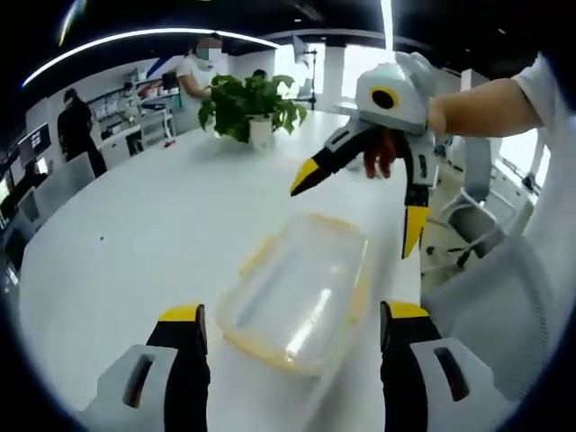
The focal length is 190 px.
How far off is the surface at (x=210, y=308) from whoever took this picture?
201 millimetres
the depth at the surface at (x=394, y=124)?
160 millimetres
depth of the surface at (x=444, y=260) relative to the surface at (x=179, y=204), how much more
779 millimetres
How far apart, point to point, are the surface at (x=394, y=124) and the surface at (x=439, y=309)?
240 millimetres
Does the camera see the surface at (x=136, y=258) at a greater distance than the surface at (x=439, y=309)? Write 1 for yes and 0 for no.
1
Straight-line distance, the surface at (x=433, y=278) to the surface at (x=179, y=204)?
1485 millimetres
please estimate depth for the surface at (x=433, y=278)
1031 millimetres
